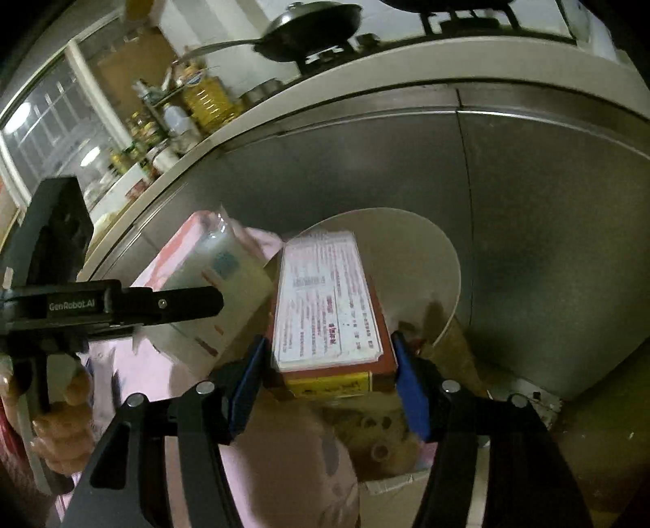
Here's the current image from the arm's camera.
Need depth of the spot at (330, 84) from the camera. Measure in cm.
26.4 centimetres.
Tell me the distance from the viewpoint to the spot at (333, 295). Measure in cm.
13.8 centimetres.
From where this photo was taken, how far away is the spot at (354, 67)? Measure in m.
0.221 metres.
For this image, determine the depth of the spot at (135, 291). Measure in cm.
10.8 centimetres.
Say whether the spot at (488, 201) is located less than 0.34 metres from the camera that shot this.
Yes.
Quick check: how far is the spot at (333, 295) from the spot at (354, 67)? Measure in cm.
27.8 centimetres.
